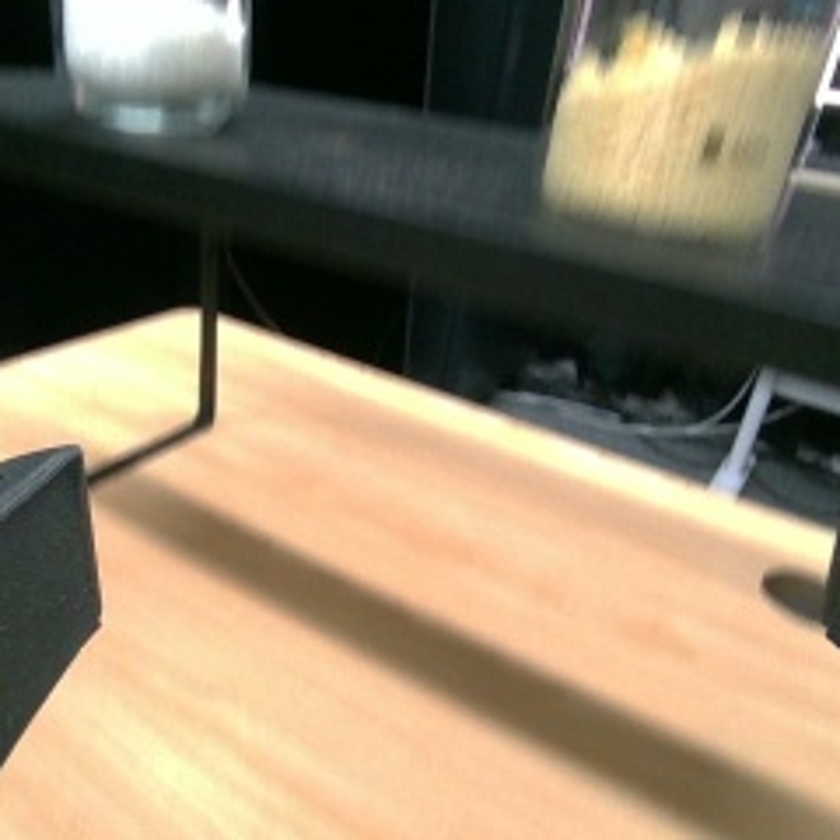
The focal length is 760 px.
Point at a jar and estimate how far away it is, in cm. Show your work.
Location: (152, 50)
Edges: (64, 66), (246, 66)
Span in pixels = 246 − 64 = 182 px
Real span ≈ 5.4 cm
Distance from the camera = focal length × real span / span in pixels = 760 × 5.4 / 182 = 22.5 cm
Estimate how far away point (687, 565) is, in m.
0.43
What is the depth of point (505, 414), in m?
2.02
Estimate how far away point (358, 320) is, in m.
1.59
